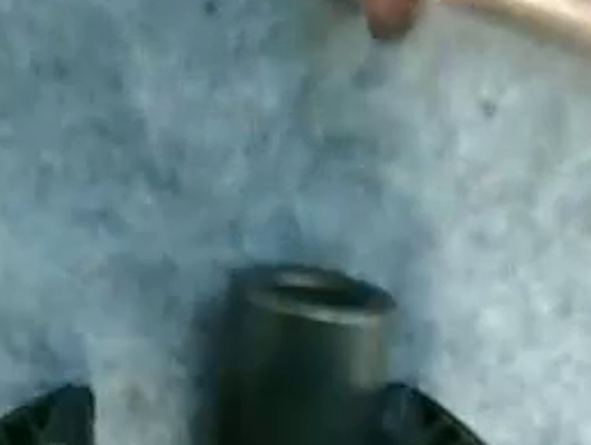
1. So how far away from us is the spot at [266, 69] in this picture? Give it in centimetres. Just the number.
11.2
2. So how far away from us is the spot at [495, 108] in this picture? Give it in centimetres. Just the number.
11.6
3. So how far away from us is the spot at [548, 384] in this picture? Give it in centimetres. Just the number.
12.3
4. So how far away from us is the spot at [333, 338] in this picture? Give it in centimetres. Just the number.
10.1
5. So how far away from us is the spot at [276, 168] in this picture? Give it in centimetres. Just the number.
11.4
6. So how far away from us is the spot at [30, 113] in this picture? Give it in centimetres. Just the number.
10.9
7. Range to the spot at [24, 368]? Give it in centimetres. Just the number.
11.5
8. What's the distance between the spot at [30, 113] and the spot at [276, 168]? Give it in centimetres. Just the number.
2.7
